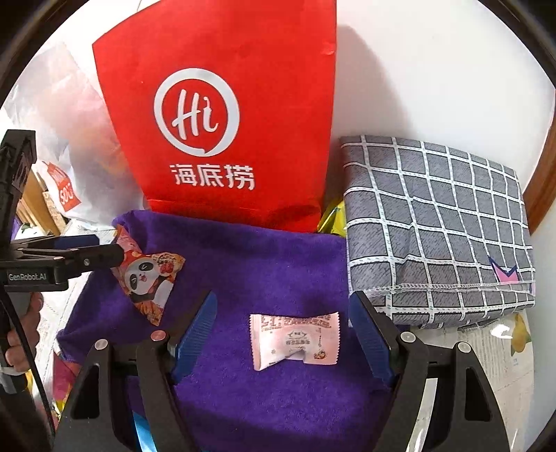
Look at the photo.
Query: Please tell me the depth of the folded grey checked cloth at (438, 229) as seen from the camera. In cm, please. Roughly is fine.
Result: 18 centimeters.
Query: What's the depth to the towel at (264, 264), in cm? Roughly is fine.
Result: 23 centimeters.
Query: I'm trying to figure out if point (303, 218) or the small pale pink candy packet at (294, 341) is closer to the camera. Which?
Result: The small pale pink candy packet at (294, 341).
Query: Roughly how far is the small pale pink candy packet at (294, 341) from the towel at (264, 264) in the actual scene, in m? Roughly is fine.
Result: 0.09 meters.
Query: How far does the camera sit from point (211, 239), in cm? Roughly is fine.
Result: 23 centimeters.
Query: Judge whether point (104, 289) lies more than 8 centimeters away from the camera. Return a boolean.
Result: True
